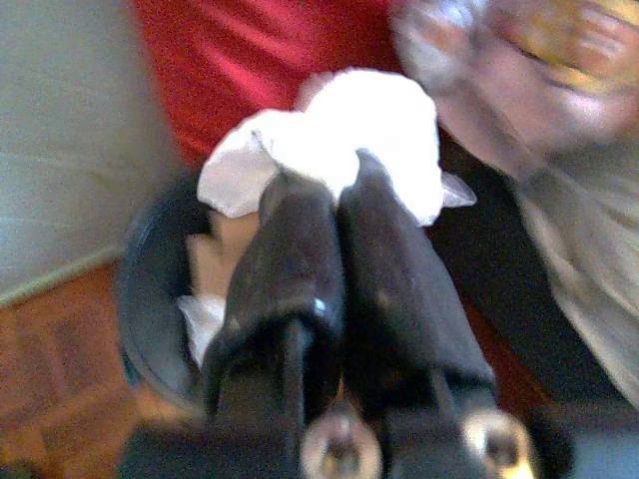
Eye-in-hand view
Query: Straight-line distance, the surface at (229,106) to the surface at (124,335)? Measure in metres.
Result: roughly 0.228 metres
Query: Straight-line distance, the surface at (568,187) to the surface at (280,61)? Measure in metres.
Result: roughly 0.247 metres
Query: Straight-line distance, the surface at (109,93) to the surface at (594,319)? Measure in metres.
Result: roughly 0.543 metres
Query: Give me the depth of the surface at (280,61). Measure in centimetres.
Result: roughly 28.9 centimetres
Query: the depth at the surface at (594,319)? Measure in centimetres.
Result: roughly 40.3 centimetres
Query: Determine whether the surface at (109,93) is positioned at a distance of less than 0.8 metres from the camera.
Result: yes
